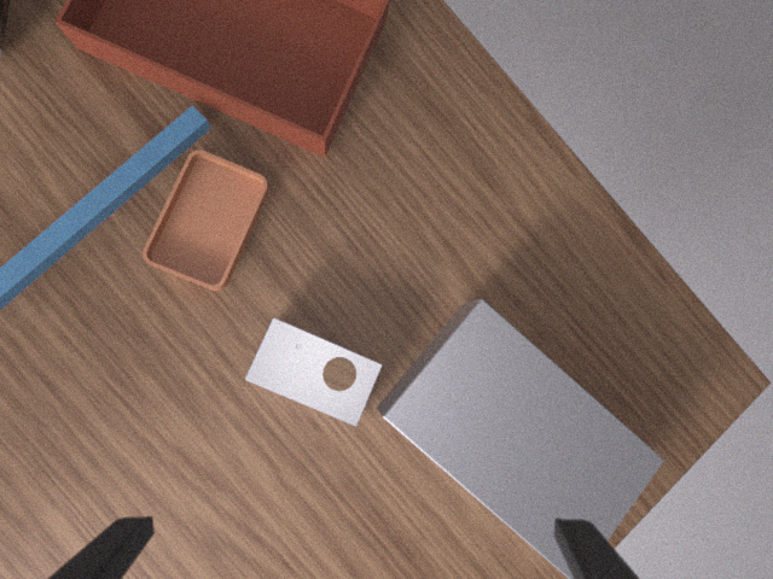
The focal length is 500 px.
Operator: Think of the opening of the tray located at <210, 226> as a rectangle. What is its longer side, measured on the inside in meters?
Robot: 0.086m.
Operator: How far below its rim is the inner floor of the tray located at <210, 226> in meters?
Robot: 0.011m.
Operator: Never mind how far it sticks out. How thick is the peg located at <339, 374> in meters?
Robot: 0.023m.
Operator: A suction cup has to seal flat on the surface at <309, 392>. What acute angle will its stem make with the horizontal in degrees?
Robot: 90°.
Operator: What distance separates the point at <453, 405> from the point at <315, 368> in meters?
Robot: 0.097m.
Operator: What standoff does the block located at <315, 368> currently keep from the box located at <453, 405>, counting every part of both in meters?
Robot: 0.011m.
